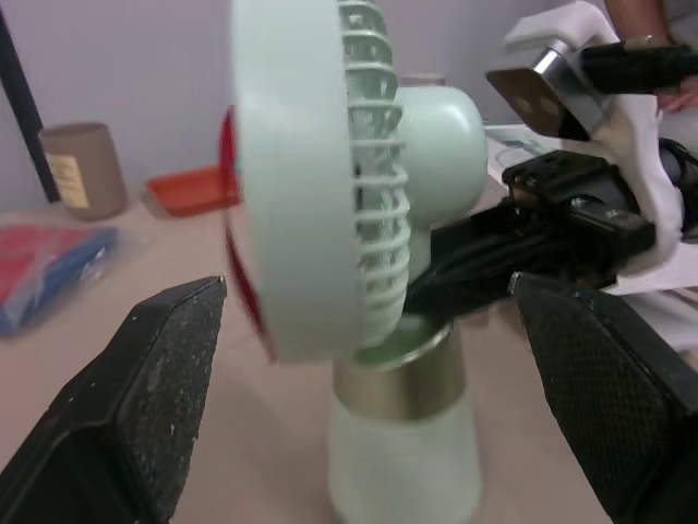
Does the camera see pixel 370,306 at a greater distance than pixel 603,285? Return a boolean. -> False
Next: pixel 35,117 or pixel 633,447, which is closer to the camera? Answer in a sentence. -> From the camera's viewpoint, the closer of pixel 35,117 and pixel 633,447 is pixel 633,447.
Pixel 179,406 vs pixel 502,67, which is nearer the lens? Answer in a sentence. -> Comparing pixel 179,406 and pixel 502,67, the smaller distance from the camera belongs to pixel 179,406.
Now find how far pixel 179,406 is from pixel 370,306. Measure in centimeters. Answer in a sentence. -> The distance separating pixel 370,306 and pixel 179,406 is roughly 5.2cm.
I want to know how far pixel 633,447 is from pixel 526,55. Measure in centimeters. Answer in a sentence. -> The distance of pixel 633,447 from pixel 526,55 is about 14.1cm.
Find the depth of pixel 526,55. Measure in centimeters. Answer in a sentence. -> The image puts pixel 526,55 at a depth of 15.8cm.
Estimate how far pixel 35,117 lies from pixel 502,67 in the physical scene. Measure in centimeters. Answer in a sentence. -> As the crow flies, pixel 502,67 to pixel 35,117 is 66.3cm.
